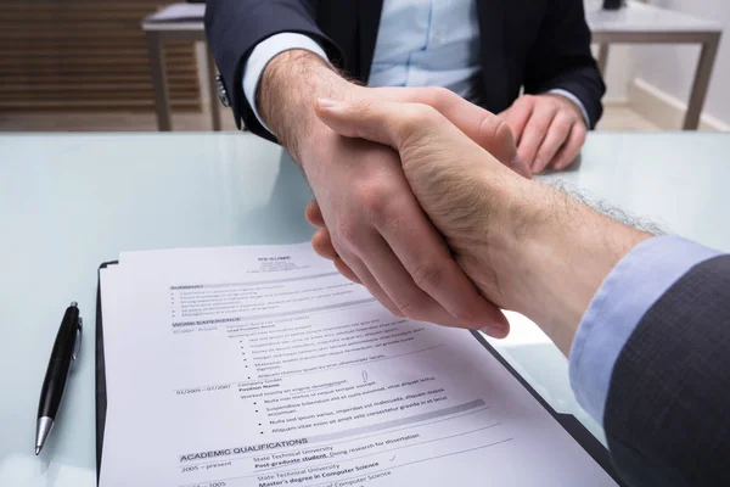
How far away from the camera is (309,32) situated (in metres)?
0.69

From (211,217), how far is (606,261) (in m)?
0.44

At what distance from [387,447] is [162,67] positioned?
188cm

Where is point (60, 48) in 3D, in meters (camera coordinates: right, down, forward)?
(-1.65, -1.06, 3.29)

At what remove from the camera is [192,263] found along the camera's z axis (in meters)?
0.56

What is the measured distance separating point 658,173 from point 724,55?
2.33 m

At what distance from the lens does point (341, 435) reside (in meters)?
0.38

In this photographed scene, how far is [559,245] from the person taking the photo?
40 cm

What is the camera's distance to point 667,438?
0.29 meters

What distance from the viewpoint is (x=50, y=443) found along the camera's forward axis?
0.38m

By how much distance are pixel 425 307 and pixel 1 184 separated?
0.55 m

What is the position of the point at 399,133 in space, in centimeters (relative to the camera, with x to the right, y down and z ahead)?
(3, -8, 45)

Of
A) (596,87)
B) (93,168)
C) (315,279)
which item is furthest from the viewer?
(596,87)

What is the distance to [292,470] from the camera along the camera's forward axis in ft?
1.16

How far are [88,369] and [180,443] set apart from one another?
0.12m

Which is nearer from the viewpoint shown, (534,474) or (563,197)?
(534,474)

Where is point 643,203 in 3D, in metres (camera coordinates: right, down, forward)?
(0.32, -0.05, 0.71)

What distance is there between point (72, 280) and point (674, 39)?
6.59 ft

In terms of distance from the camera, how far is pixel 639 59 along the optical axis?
3.31m

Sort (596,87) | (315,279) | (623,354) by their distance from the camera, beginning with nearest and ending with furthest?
(623,354) → (315,279) → (596,87)

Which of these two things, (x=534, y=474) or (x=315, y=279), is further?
(x=315, y=279)

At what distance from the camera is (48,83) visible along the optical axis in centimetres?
333
